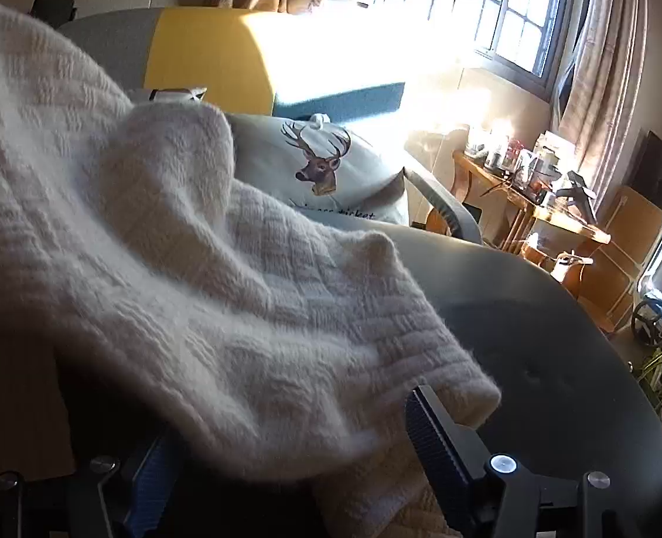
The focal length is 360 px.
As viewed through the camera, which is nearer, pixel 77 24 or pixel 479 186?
pixel 77 24

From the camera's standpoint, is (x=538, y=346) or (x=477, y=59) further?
(x=477, y=59)

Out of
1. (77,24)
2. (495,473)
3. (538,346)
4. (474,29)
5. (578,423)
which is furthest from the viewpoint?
(474,29)

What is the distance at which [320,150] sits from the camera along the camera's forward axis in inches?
34.60

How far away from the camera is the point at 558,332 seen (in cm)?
42.7

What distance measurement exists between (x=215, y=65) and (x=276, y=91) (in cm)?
19.3

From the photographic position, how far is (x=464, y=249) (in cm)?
56.8

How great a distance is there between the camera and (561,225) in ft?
3.327

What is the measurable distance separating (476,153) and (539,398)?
1.210m

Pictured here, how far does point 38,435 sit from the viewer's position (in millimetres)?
155

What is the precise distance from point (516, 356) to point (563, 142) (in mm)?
1305

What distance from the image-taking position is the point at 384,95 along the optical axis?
1006mm

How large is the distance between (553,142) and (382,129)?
80.6 centimetres

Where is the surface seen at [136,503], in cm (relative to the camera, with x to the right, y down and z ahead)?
(-4.1, 5.0, 5.7)

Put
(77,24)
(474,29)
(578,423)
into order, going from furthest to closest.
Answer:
(474,29) → (77,24) → (578,423)

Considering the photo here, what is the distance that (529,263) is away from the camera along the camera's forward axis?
611 millimetres

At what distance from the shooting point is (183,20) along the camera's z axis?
0.805 m

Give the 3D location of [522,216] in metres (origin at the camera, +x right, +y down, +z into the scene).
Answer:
(0.617, -0.176, 1.032)

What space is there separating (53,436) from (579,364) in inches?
21.54

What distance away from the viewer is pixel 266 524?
165 millimetres

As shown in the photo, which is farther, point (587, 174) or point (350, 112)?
point (587, 174)

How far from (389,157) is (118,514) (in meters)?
1.013

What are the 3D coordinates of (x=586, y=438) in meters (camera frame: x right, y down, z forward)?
(0.268, 0.164, 0.269)
